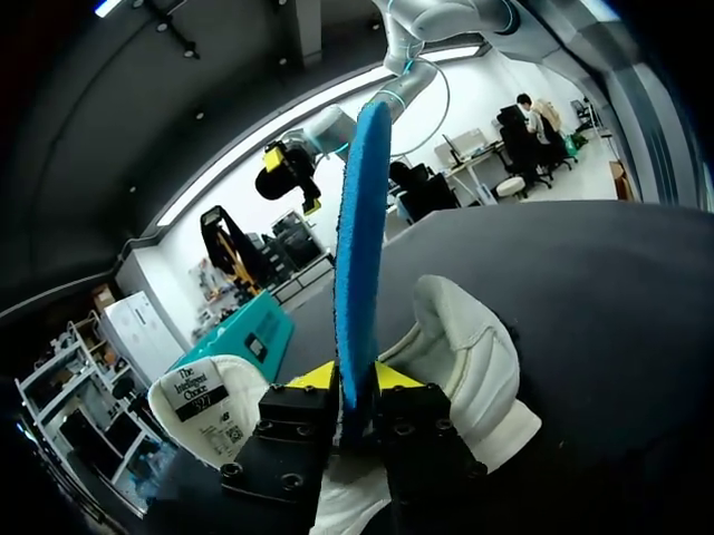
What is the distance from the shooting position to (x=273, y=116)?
2.36m

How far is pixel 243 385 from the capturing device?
0.11 m

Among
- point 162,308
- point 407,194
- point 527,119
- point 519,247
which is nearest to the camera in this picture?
point 519,247

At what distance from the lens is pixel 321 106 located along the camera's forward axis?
2.71 m

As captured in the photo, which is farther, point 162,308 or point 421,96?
point 421,96

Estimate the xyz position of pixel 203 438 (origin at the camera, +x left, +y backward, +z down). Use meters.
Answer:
(0.084, -0.086, 0.091)

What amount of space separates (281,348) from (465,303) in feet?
1.68

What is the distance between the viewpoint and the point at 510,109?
8.944ft

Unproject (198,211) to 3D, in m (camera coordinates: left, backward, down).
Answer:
(2.321, -2.836, -0.918)

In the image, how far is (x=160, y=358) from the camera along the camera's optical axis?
1990 mm

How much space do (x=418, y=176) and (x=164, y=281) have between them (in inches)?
142.91

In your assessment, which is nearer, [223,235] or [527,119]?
[223,235]

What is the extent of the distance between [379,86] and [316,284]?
3.17 m

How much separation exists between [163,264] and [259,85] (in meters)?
3.00

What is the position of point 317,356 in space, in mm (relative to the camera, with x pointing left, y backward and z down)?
(70, -413, 153)

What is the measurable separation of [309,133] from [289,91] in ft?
9.56

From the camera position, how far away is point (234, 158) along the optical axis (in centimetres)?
257.6

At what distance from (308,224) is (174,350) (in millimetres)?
2460

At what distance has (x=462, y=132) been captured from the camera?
9.714ft

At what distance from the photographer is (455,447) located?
51mm

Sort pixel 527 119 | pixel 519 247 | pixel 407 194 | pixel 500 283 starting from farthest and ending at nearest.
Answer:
pixel 527 119
pixel 407 194
pixel 519 247
pixel 500 283

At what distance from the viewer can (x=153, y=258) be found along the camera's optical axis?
2620 millimetres

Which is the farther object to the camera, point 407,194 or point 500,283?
point 407,194
